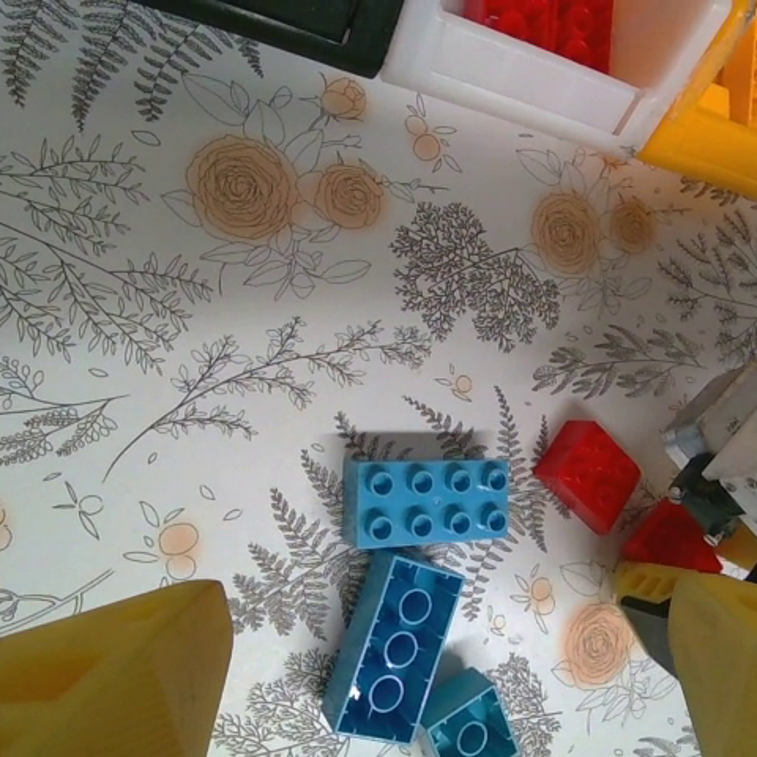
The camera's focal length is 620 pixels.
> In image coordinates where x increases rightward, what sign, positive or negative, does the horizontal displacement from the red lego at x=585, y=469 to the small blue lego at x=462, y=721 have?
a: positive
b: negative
b: negative
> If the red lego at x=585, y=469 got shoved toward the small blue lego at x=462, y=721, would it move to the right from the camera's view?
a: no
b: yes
a: no
